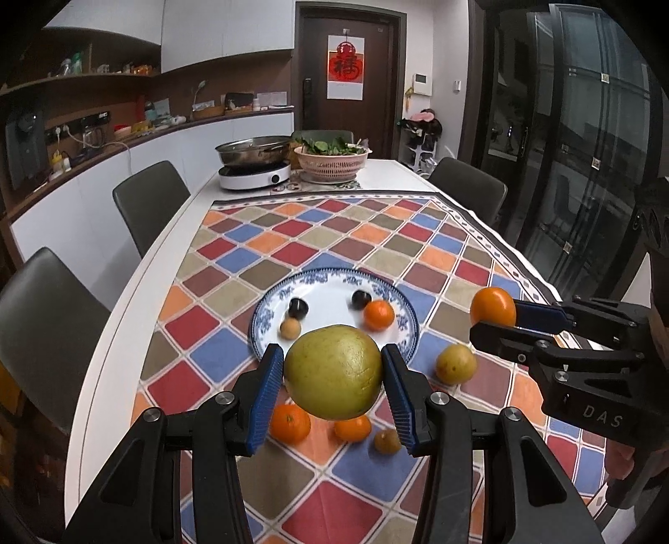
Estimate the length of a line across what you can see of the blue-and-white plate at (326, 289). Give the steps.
True size ≈ 21.9 cm
Opposite edges: (253, 313), (415, 315)
Size in pixels = √((415 - 253)² + (315 - 313)²) = 162 px
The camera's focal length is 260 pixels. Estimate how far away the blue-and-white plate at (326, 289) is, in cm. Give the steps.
Distance from the camera = focal length · true size / size in pixels = 260 · 21.9 / 162 = 35.1 cm
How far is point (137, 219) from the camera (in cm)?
62.2
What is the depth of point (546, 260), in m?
1.115
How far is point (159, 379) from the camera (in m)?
0.255
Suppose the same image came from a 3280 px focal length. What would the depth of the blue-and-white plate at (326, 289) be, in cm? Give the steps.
Distance from the camera = focal length · true size / size in pixels = 3280 · 21.9 / 162 = 443.4 cm
